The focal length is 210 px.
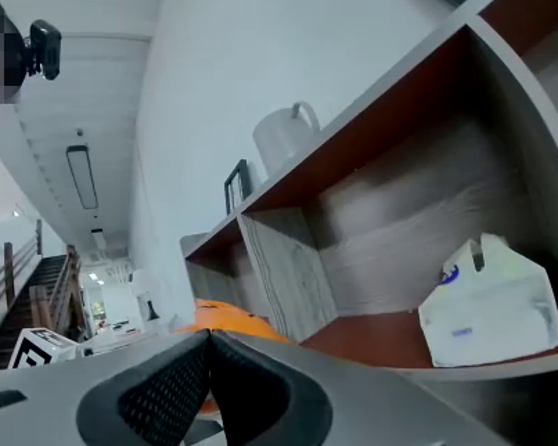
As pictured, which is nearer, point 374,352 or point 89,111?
point 374,352

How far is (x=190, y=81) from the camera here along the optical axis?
25.26 inches

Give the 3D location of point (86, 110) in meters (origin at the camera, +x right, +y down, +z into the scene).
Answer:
(-1.596, -1.053, 1.203)

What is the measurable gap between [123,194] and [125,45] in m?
2.212

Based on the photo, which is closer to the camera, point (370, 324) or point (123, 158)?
point (370, 324)

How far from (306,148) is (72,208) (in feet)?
12.009

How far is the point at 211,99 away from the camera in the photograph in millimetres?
557

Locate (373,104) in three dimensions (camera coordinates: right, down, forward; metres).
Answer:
(0.077, -0.090, 0.156)

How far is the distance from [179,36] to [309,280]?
106.4 centimetres

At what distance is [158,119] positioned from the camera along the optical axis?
1003mm

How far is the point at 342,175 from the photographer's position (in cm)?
30.6

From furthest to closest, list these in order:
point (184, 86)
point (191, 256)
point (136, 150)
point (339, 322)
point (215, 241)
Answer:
point (136, 150)
point (184, 86)
point (191, 256)
point (215, 241)
point (339, 322)

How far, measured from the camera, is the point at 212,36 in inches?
19.54

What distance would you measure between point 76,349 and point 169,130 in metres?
0.978

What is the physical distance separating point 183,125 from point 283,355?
2.884ft

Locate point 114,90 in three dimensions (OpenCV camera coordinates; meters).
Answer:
(-1.291, -1.166, 1.233)

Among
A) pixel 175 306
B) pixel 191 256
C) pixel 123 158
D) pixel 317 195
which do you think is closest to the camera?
pixel 317 195

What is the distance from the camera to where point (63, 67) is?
785 millimetres

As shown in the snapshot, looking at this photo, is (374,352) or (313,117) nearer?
(374,352)

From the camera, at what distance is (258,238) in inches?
11.75

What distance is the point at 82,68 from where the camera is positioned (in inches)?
35.57

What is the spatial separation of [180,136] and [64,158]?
199.3 centimetres

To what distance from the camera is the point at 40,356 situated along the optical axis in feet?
0.352
